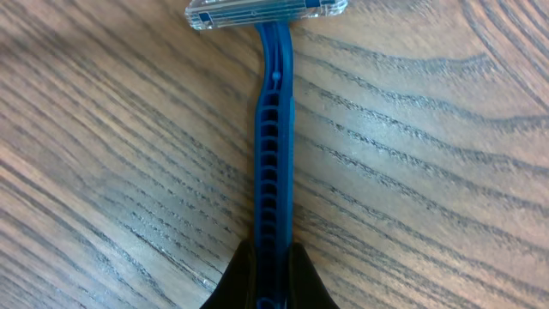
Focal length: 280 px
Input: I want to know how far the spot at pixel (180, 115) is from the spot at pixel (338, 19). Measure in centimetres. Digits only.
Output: 6.2
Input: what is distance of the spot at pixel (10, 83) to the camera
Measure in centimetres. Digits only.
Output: 9.3
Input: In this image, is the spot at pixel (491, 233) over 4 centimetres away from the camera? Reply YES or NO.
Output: YES.
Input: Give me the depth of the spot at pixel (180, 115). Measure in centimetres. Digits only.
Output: 9.5
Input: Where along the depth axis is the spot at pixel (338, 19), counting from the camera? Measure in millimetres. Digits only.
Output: 92
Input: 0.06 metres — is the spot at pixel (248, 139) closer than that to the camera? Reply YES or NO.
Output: NO.
